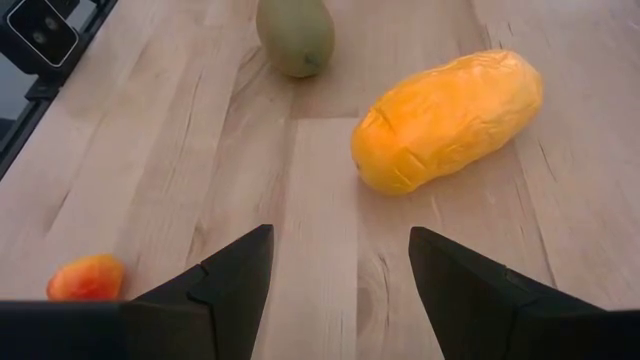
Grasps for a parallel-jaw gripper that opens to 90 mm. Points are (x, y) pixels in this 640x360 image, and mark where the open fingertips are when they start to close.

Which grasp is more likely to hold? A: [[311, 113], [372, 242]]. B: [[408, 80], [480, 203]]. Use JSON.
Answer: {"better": "B", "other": "slips"}

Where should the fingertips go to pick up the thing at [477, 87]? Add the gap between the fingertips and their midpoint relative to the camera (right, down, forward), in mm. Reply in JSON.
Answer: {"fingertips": [[376, 96], [452, 210]], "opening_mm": 83, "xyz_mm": [50, -19, 174]}

